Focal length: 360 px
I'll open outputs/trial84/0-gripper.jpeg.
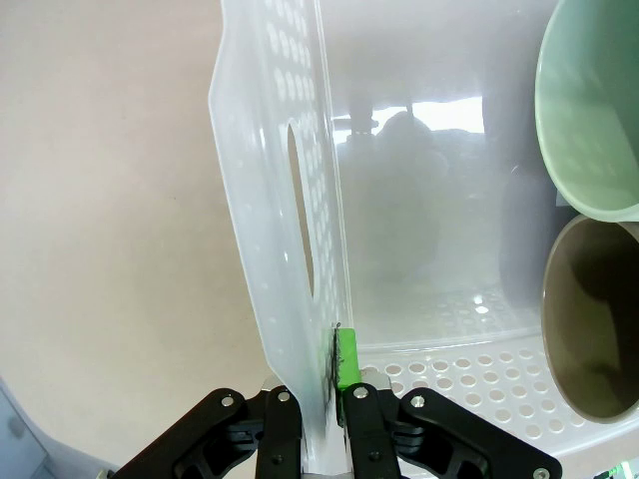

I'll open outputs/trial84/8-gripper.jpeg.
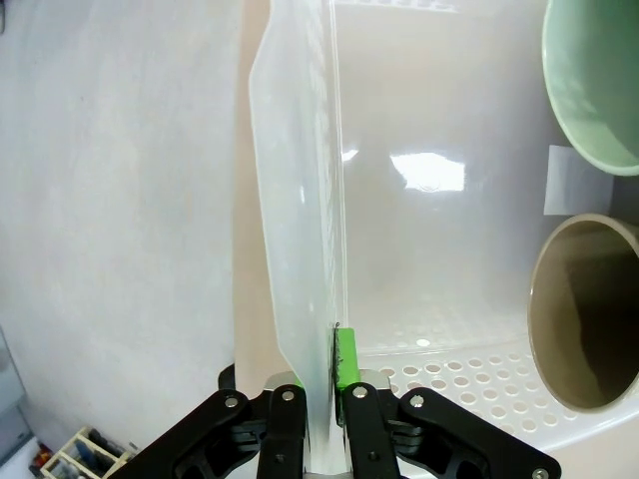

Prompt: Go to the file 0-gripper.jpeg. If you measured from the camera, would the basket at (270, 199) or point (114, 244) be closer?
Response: It looks like the basket at (270, 199) is nearer.

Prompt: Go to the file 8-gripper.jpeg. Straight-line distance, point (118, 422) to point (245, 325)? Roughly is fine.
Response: About 2458 mm, straight-line.

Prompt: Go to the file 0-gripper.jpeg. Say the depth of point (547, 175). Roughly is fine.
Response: I'd say 157 mm.

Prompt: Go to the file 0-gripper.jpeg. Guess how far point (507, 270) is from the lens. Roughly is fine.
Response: Approximately 179 mm.

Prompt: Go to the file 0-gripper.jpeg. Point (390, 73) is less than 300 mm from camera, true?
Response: Yes

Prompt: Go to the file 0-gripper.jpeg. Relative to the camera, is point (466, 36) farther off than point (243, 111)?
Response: Yes

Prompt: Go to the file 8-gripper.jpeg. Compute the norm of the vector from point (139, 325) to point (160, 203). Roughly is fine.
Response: I'd say 662 mm.

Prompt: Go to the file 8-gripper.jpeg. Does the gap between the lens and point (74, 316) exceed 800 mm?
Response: Yes

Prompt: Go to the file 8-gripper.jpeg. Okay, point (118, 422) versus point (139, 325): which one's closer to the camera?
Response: Point (139, 325).

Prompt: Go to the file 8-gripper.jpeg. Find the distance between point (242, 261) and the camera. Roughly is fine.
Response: Depth: 251 mm.

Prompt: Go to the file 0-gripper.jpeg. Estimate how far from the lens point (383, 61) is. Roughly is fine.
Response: It's 143 mm away.

